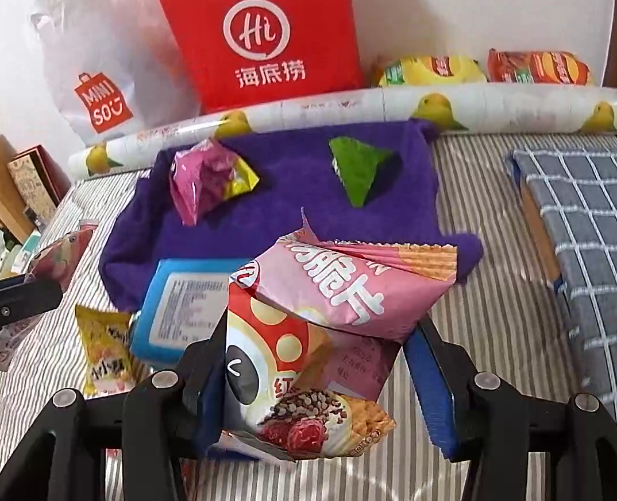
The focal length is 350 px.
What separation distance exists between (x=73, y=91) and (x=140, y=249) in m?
0.30

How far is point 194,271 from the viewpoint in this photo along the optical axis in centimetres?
27.3

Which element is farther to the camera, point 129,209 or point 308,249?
point 129,209

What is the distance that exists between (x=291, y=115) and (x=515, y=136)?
0.29m

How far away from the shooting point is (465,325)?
10.30 inches

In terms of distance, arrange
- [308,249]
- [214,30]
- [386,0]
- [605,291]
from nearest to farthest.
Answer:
[308,249] → [605,291] → [214,30] → [386,0]

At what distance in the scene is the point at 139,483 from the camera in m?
0.05

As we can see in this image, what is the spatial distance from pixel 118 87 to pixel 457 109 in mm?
452

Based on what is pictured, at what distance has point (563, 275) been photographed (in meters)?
0.23

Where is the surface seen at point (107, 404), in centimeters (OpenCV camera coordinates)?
(-5.0, 3.9, 7.2)

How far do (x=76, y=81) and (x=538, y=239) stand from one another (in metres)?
0.63

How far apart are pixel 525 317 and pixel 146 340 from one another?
0.30 meters

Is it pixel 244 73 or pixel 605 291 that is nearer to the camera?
pixel 605 291

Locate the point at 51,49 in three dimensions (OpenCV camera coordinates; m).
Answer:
(-0.372, -0.272, 0.340)

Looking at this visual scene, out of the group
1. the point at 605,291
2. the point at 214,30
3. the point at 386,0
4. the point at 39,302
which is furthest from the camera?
the point at 386,0

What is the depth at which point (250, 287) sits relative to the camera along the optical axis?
3.68 inches

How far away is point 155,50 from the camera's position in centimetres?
40.8

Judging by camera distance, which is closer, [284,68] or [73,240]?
[73,240]

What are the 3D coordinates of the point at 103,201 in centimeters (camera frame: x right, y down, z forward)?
(-31.8, -6.9, 47.7)

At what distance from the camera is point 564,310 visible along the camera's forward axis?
0.24 metres

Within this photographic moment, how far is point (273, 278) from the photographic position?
0.09 m

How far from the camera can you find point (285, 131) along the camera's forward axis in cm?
41.4

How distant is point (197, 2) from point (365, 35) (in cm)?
25.9
